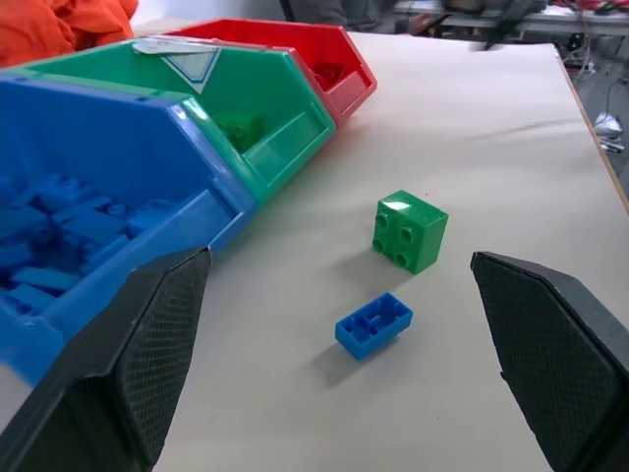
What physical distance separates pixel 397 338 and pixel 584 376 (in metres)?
0.112

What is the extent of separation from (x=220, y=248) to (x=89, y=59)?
192 millimetres

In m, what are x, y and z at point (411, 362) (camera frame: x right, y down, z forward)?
(0.041, 0.052, 0.161)

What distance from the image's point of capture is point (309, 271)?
0.209m

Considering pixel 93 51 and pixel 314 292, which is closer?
pixel 314 292

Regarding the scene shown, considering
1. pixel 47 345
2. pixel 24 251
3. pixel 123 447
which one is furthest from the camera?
pixel 24 251

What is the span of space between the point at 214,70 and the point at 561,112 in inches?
13.62

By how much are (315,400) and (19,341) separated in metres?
0.101

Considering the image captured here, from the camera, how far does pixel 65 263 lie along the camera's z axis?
19.9cm

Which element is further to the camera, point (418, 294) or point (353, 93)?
point (353, 93)

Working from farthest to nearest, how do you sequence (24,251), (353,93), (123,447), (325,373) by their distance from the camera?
(353,93) → (24,251) → (325,373) → (123,447)

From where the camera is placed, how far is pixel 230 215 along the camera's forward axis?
0.184 metres

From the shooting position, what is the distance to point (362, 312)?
167 mm

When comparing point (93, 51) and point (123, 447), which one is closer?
point (123, 447)

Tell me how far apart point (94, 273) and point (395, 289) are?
0.135m

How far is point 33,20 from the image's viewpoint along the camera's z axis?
47.3cm

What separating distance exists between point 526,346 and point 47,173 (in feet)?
0.907

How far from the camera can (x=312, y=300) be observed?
0.626ft

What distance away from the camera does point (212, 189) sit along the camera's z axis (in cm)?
18.0

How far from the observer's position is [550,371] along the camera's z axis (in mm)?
69

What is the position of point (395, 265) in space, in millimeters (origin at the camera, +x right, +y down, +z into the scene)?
(45, 15, 212)

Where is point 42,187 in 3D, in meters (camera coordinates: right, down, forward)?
(-0.161, -0.030, 0.228)

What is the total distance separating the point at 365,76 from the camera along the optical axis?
1.172ft
